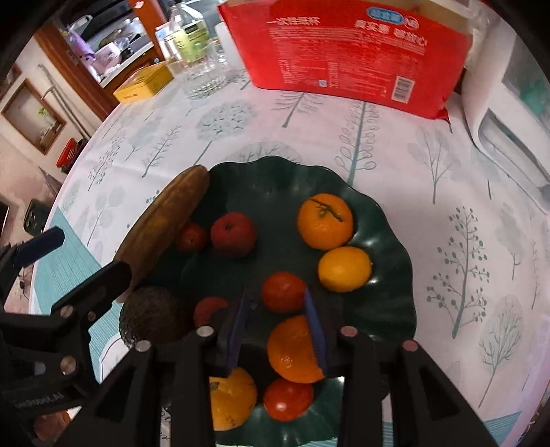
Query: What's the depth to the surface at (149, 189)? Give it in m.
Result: 0.224m
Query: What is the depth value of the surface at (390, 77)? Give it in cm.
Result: 16.1cm
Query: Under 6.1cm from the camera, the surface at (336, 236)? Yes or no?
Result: no
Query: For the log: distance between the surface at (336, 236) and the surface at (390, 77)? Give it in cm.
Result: 20.5cm
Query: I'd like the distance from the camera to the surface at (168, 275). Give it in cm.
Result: 15.8cm
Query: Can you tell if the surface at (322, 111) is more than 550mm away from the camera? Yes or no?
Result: no
